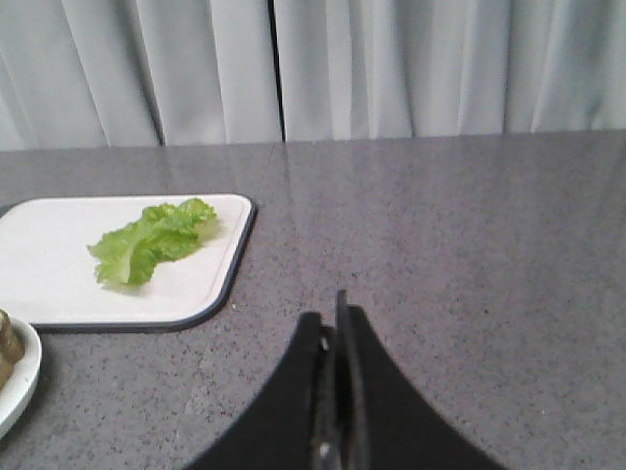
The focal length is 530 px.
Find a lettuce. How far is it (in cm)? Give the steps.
Pixel: (153, 242)
Edges: (96, 276), (209, 205)
Size in the image = √((209 - 96)² + (276 - 205)²) = 133 px
True size ≈ 13.8 cm
Distance = focal length × true size / size in the image = 530 × 13.8 / 133 = 55.0 cm
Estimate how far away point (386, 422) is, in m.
0.072
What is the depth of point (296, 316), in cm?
46.7
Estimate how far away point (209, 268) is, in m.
0.527
